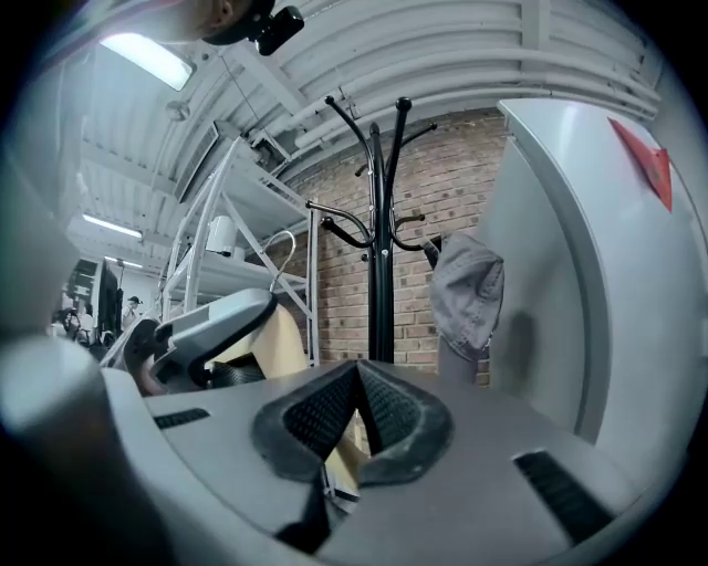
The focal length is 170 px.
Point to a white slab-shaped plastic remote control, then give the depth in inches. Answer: no white slab-shaped plastic remote control in this image
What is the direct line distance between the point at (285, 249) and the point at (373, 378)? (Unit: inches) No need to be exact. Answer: 51 inches
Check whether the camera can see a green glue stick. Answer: nope
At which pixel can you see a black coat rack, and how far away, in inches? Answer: (381, 276), 12 inches
